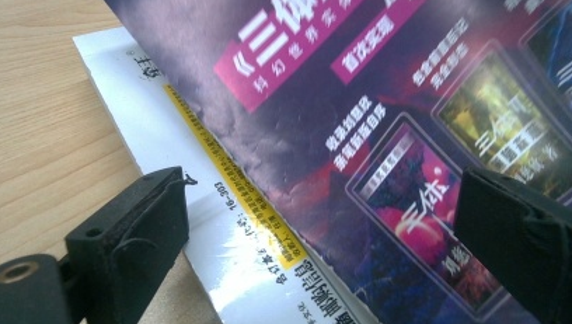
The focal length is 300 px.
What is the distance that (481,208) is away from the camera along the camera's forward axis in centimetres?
7.6

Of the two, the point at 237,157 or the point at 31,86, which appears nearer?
the point at 237,157

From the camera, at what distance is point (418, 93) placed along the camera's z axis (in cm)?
10.8

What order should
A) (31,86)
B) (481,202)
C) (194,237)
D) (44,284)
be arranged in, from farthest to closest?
(31,86)
(194,237)
(481,202)
(44,284)

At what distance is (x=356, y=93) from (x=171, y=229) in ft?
0.249

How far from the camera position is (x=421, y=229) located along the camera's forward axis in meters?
0.101

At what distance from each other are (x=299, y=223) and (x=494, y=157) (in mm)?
69

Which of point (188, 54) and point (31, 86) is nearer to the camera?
point (188, 54)

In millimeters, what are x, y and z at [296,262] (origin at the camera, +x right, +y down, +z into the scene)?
(3, 32, 97)

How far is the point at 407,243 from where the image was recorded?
0.100m

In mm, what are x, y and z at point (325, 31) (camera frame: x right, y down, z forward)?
(15, -48, 112)

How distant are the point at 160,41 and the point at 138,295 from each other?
0.091 metres

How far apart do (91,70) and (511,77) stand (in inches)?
6.44

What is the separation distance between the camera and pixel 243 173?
11.2 centimetres

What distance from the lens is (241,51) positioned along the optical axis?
0.370 feet

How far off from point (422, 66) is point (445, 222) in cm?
5.5

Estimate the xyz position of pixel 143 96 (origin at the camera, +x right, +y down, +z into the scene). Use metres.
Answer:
(-0.058, -0.027, 0.124)

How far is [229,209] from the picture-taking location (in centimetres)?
10.3

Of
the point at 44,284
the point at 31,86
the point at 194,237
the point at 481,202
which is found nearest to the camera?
the point at 44,284

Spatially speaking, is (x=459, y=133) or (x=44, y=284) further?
(x=459, y=133)

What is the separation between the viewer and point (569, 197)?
99 millimetres

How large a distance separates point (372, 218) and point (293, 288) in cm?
3.5

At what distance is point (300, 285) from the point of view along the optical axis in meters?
0.093
